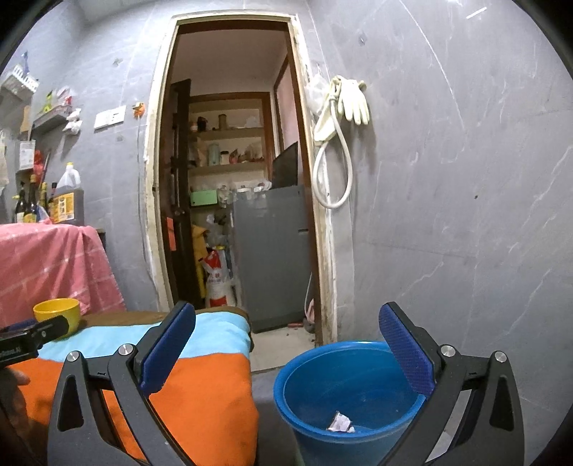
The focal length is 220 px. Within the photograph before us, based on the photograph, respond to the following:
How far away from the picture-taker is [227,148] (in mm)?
2025

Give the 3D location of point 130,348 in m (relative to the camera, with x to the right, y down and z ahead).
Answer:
(-0.061, 0.043, 0.063)

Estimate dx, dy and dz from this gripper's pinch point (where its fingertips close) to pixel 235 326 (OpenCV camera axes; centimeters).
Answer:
(-7.8, 10.3, 19.7)

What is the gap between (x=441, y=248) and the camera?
1.548 feet

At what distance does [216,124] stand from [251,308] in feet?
5.900

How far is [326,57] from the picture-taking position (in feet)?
2.729

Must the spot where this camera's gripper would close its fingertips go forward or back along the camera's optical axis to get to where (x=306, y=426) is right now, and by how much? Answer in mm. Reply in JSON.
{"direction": "forward", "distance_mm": 77}

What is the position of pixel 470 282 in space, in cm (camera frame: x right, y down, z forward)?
(44.7, 10.5, 38.0)

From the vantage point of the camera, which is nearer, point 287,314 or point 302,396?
point 302,396

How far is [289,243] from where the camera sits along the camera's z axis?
1279 millimetres

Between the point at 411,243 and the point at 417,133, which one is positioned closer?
the point at 417,133

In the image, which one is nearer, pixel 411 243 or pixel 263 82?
pixel 411 243

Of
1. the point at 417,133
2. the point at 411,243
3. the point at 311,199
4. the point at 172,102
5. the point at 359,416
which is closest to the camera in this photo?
the point at 359,416

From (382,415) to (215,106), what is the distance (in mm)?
2578

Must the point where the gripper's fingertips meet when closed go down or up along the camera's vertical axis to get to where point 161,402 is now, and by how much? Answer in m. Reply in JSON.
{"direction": "down", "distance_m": 0.143}

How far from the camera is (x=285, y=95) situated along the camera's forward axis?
1.620 metres

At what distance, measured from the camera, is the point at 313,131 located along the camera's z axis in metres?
0.884

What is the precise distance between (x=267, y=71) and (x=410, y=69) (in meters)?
1.908

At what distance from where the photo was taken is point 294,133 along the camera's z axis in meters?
1.566

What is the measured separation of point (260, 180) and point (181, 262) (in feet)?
3.714

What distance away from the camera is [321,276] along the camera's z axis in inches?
37.86

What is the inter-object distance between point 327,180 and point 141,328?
2.754ft

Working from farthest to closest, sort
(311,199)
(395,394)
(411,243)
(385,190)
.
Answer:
(311,199), (385,190), (411,243), (395,394)

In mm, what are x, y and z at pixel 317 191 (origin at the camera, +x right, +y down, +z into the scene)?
(117, -168, 765)

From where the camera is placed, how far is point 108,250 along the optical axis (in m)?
0.687

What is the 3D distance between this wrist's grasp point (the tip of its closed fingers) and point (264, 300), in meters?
1.194

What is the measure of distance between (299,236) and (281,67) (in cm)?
157.6
